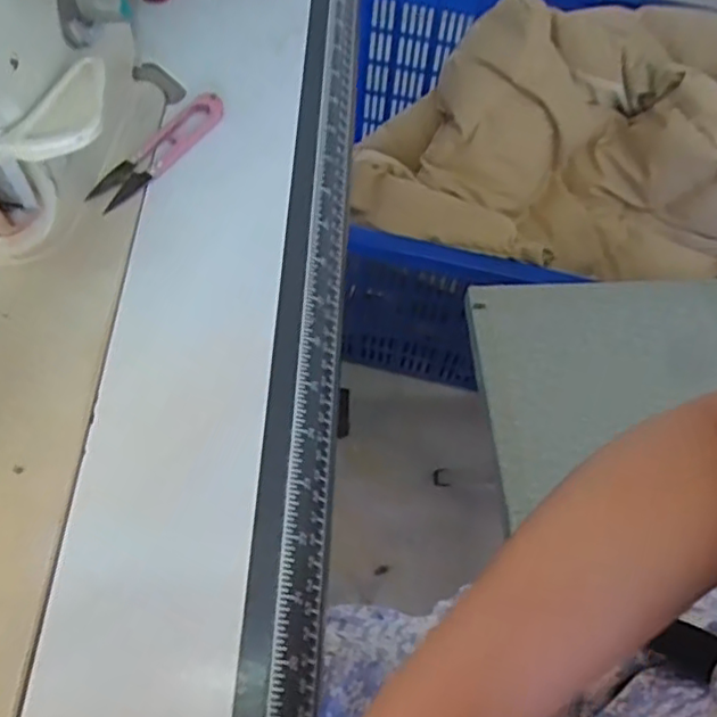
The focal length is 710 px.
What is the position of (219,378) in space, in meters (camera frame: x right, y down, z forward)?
(-0.069, 0.010, 0.352)

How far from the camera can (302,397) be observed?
346 millimetres

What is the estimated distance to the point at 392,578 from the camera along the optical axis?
3.286 feet

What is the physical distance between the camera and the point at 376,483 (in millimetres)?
1048

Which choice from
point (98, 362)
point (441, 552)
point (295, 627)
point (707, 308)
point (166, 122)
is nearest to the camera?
point (295, 627)

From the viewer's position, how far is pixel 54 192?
1.164 ft

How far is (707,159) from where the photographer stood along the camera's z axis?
763mm

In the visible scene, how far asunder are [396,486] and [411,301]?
0.949ft

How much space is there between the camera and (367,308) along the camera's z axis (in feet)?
3.222

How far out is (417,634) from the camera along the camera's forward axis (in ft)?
1.521

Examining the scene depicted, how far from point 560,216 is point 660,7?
272mm

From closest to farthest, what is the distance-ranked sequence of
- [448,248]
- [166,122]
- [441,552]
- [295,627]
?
[295,627], [166,122], [448,248], [441,552]

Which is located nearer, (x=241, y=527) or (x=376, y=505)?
(x=241, y=527)

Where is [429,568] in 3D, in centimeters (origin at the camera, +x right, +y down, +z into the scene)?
(10.1, 29.8, 100.1)

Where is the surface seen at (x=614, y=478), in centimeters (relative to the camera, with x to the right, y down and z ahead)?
(11.1, 5.2, 30.6)

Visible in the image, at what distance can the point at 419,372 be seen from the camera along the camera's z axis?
112.5 centimetres

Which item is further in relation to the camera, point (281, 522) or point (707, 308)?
point (707, 308)

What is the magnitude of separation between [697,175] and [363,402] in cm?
54.7

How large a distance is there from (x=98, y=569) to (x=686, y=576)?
242mm

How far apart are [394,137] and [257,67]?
0.503 meters

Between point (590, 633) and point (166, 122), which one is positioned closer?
point (590, 633)

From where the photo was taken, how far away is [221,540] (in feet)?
1.019

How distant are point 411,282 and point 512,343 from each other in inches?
10.06
